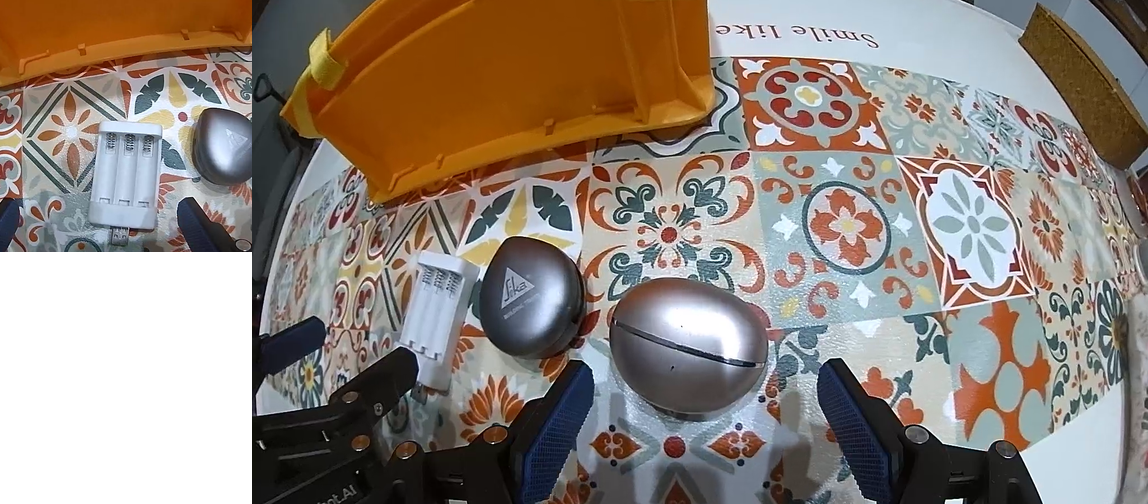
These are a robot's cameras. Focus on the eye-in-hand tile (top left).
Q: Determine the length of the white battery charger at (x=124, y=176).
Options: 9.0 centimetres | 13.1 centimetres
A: 9.0 centimetres
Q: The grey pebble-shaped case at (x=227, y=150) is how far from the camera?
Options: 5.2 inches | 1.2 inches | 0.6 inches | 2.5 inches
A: 5.2 inches
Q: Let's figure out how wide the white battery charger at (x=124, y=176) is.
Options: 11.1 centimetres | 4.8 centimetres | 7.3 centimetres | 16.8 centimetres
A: 4.8 centimetres
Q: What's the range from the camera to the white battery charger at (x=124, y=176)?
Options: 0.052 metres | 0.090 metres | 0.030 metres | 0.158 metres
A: 0.158 metres
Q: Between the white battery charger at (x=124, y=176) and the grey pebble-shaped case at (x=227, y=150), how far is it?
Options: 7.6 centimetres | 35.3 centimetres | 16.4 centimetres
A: 7.6 centimetres
